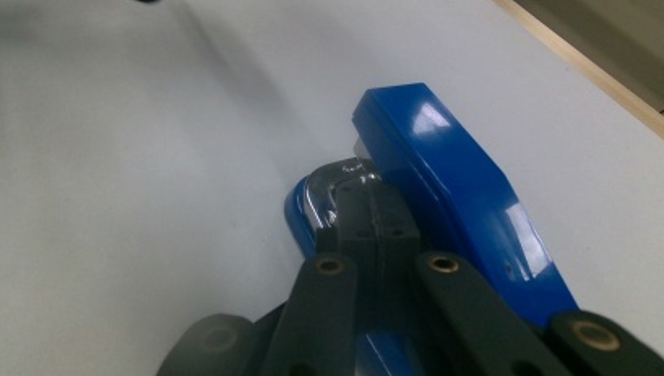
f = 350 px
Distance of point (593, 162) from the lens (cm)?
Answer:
~20.1 cm
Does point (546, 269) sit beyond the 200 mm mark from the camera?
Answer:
No
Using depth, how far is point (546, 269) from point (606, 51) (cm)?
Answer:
~136.9 cm
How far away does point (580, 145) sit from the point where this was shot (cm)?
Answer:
~20.9 cm
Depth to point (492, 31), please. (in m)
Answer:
~0.276 m
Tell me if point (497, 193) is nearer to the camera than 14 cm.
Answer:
Yes
